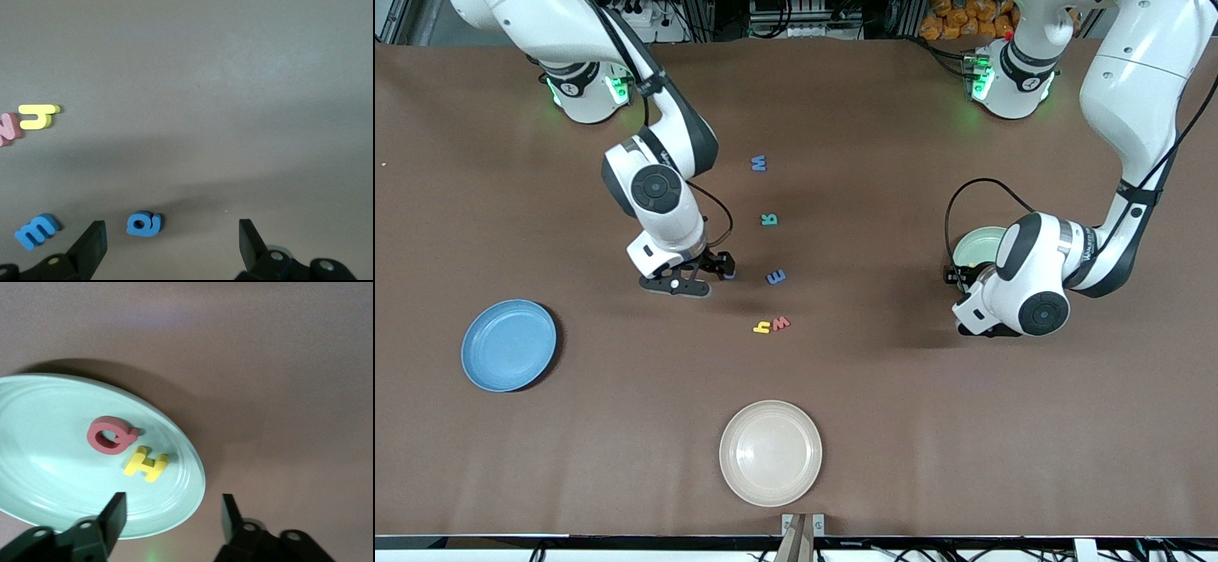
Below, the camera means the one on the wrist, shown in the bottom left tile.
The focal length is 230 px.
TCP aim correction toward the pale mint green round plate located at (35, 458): Left by 12.7 centimetres, up by 2.9 centimetres.
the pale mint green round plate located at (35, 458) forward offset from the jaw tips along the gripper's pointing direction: 3.8 centimetres.
